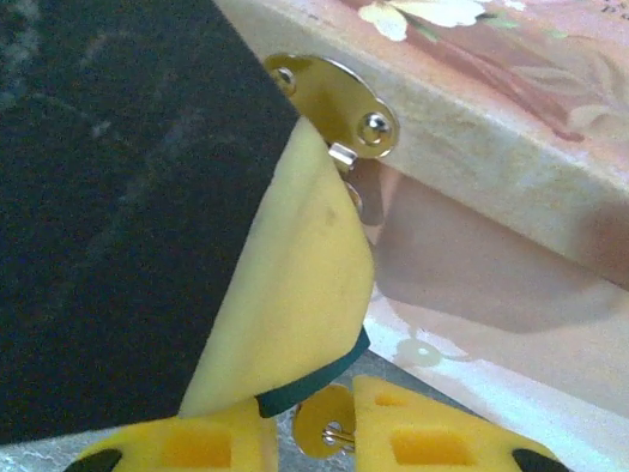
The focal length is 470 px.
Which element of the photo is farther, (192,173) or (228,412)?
(228,412)

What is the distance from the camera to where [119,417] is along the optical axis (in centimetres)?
4.9

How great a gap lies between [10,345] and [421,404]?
0.198ft

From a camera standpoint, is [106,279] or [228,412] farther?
[228,412]

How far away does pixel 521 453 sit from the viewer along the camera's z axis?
63mm

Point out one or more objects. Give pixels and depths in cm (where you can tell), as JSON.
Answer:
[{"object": "brass hasp", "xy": [340, 102]}, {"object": "padlock", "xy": [314, 423], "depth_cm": 9.3}]

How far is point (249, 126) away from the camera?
0.05 metres

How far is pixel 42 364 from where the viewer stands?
44 mm

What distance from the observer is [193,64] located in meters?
0.04

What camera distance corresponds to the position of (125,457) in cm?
6.3

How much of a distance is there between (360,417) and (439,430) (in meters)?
0.01

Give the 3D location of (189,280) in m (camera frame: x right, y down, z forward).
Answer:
(-0.013, 0.005, 0.050)

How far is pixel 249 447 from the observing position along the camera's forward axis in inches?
2.58

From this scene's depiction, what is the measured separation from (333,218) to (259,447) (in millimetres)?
33

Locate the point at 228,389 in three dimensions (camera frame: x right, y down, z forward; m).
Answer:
(-0.010, 0.018, 0.057)

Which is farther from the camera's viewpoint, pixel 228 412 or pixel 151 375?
pixel 228 412

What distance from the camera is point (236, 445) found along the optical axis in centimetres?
6.7
